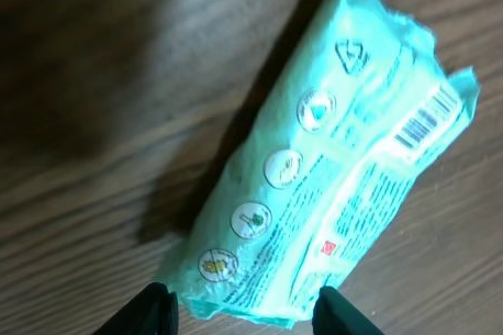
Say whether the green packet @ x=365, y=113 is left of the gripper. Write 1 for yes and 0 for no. 0
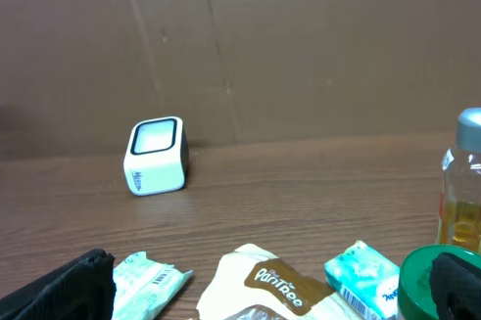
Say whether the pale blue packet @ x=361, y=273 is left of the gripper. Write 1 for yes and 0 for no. 0
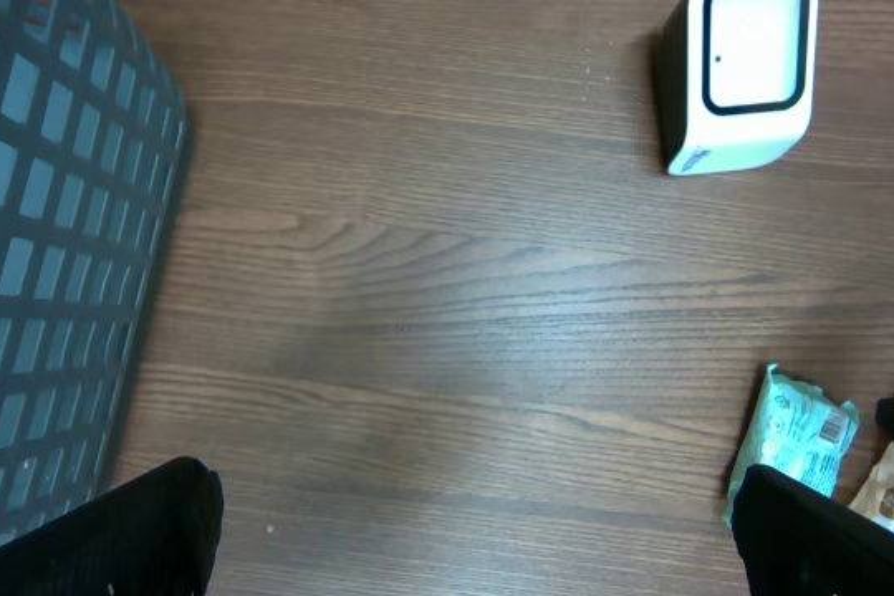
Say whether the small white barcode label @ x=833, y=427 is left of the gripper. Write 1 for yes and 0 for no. 0
